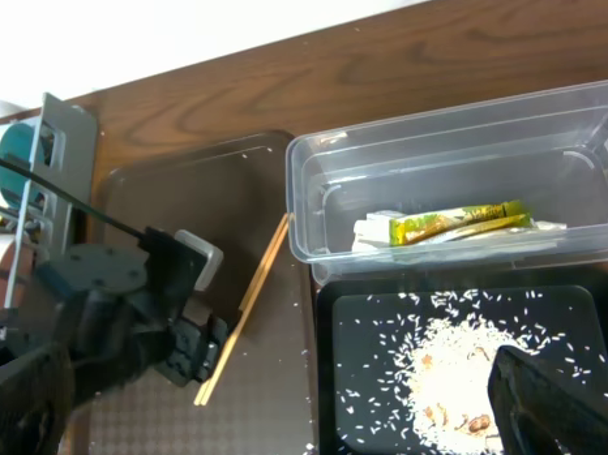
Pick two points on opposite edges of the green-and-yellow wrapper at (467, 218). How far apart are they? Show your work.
Actual size ≈ 12.8 cm
Endpoints: (391, 233), (524, 207)
Size in the image = √((524 - 391)² + (233 - 207)²) = 136 px
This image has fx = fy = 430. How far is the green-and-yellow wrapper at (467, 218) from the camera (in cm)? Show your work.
Distance from the camera = focal length × actual size / size in the image = 430 × 12.8 / 136 = 40.5 cm
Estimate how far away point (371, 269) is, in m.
0.450
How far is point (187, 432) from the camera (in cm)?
46.4
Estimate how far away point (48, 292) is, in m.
0.250
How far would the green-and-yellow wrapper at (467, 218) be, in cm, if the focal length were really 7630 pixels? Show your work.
Distance from the camera = focal length × actual size / size in the image = 7630 × 12.8 / 136 = 718.1 cm
